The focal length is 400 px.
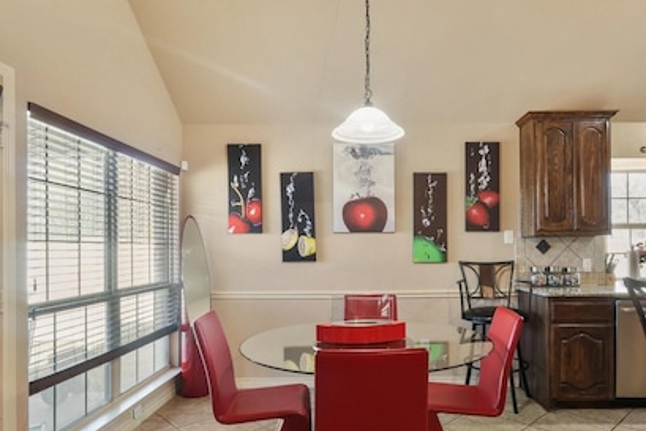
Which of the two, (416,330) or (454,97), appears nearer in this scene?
(416,330)

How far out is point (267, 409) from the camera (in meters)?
1.92

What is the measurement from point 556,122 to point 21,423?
13.3 ft

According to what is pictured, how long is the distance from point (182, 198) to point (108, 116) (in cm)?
116

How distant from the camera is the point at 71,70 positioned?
2488mm

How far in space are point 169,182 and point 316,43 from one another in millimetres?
1714

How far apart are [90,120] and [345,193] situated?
1963 mm

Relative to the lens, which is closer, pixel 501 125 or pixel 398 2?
pixel 398 2

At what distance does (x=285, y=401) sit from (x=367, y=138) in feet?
4.80

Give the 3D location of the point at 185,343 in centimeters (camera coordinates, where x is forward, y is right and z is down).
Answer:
(344, -114, 109)

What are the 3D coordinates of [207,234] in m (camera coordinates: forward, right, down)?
(3.82, -1.04, 0.19)

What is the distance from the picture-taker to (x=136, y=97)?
3.15 meters

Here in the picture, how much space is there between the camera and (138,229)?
3.19m

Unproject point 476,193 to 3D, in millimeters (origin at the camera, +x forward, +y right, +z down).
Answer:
(3600, 1415, -194)

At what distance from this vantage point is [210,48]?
130 inches

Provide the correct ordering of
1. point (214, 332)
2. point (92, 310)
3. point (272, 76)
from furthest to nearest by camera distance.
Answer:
point (272, 76) → point (92, 310) → point (214, 332)

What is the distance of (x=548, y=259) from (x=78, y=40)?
12.7 feet

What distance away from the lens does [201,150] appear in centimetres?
387

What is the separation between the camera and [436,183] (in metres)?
3.64

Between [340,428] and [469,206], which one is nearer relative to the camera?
[340,428]

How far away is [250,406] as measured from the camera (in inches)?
77.8

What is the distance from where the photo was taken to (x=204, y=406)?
126 inches

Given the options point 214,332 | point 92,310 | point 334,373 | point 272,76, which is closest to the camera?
point 334,373
